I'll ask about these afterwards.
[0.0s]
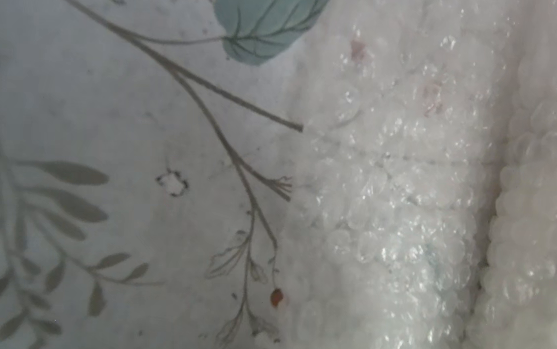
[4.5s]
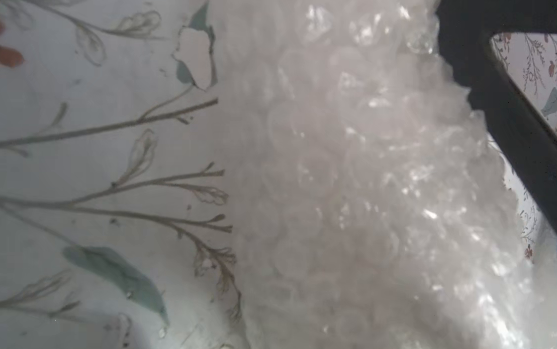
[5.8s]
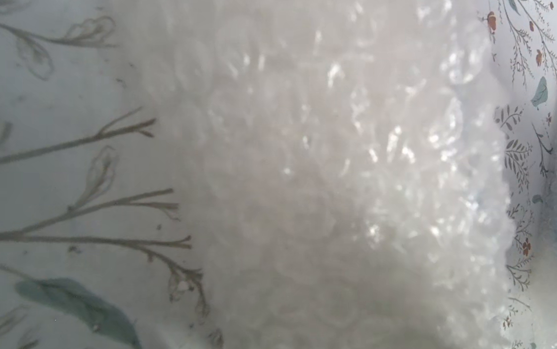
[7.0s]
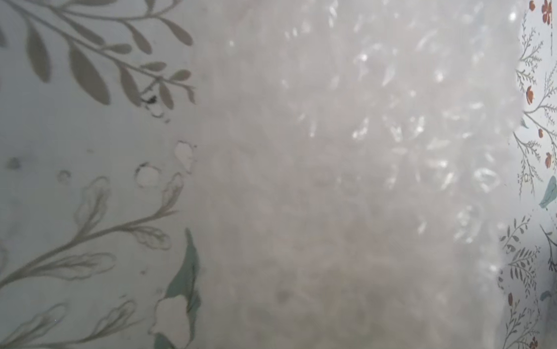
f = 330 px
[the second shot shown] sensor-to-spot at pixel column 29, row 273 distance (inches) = 4
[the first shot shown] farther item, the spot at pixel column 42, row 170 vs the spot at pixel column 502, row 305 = spot at pixel column 502, row 305
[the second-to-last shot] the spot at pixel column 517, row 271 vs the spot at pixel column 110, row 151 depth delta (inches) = 5
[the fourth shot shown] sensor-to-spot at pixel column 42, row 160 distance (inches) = 4
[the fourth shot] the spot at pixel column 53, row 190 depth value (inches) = 4
